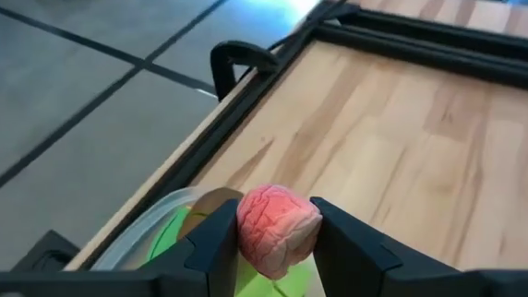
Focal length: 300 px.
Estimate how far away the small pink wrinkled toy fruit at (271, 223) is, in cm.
9.1
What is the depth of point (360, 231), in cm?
7.6
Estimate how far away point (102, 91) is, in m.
1.786
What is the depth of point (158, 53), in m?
1.955
